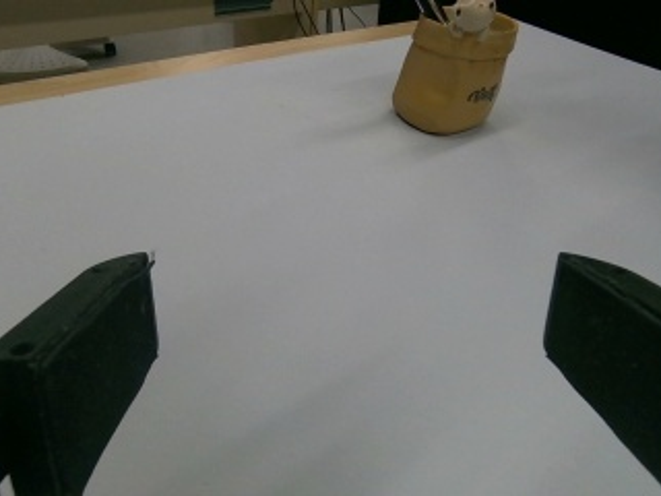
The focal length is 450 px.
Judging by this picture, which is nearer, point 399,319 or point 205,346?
point 205,346

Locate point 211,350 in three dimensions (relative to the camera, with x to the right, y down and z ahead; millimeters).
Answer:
(-52, 45, 193)

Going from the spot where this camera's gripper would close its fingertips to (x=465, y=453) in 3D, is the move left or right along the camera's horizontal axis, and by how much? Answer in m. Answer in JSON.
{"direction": "right", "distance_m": 0.048}

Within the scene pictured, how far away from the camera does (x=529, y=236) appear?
0.911 ft

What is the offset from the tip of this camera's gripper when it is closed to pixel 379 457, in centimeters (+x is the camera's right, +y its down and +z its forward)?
(1.5, 7.0, 5.3)

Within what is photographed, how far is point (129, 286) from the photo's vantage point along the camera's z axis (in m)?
0.078

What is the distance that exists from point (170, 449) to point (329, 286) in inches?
4.14

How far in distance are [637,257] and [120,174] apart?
1.048ft

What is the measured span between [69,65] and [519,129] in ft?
5.797

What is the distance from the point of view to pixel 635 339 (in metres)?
0.080

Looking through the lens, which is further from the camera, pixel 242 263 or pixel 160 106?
pixel 160 106

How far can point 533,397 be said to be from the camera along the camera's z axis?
0.194 meters

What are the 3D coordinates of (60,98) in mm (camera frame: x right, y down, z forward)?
(-219, -122, 350)

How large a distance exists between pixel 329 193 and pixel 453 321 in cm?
11.5

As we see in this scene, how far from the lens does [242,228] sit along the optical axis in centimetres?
25.5

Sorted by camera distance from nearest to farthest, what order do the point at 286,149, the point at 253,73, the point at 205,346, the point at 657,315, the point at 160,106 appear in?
the point at 657,315
the point at 205,346
the point at 286,149
the point at 160,106
the point at 253,73

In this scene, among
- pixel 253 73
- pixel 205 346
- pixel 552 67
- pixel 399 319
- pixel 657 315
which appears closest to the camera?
pixel 657 315

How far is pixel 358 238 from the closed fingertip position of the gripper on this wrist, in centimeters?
14.6

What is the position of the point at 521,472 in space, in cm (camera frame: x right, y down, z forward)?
(7.1, 8.3, 17.0)

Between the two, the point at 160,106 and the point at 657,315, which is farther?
the point at 160,106

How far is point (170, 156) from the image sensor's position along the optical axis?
0.996 ft

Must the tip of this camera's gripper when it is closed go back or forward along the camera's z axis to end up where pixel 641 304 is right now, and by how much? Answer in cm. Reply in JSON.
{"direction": "back", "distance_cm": 3.3}

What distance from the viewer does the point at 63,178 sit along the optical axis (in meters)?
0.272

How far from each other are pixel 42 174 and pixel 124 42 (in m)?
2.185

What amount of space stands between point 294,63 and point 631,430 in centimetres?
43.9

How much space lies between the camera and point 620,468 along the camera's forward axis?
0.176 meters

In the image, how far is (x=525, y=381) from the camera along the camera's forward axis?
20.0 centimetres
